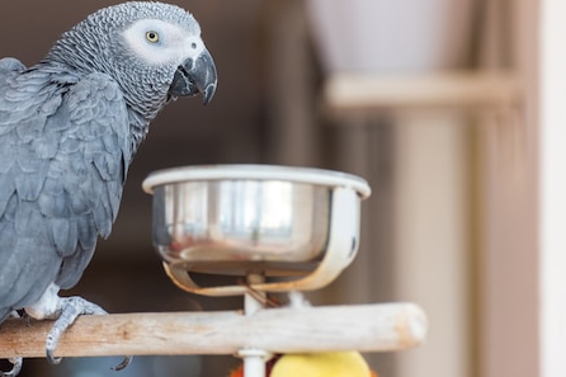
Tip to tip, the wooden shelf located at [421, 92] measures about 0.2 meters.
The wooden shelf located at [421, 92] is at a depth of 1.6 meters.
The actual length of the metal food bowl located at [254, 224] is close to 0.1 meters.
